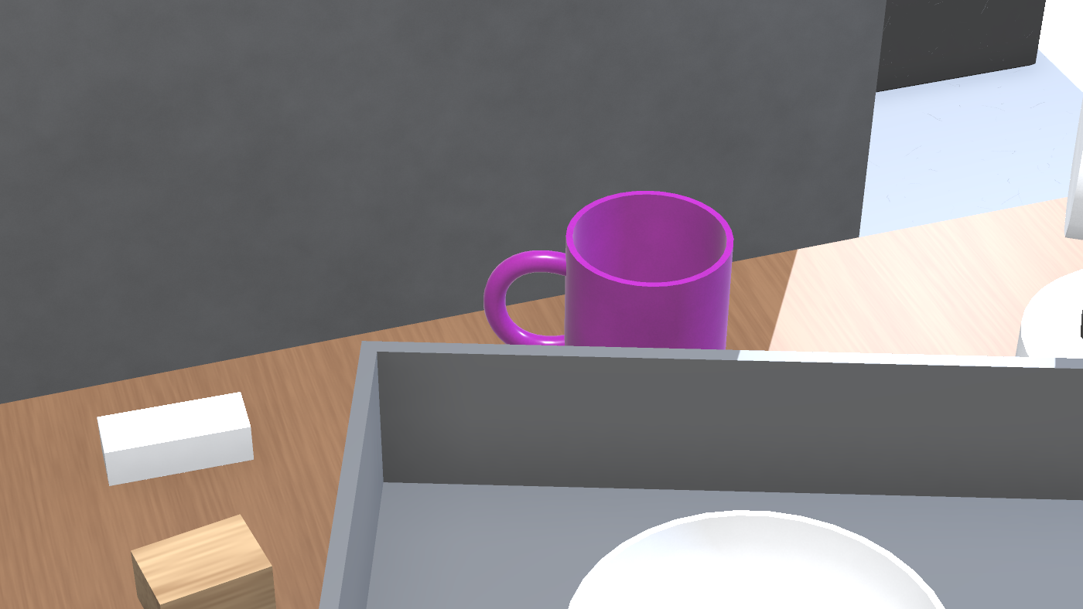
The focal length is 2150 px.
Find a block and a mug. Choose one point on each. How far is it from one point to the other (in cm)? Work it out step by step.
Block: pixel (205, 569), depth ≈ 85.5 cm
Mug: pixel (633, 253), depth ≈ 99.2 cm
Difference in the image plane ≈ 21.9 cm
Depth difference = 99.2 − 85.5 = 13.7 cm
Straight-line distance = √(difference in the image plane² + depth difference²) = √(21.9² + 13.7²) = 25.8 cm
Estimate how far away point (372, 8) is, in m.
1.315
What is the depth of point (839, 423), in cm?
90.5
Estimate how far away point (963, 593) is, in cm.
87.9
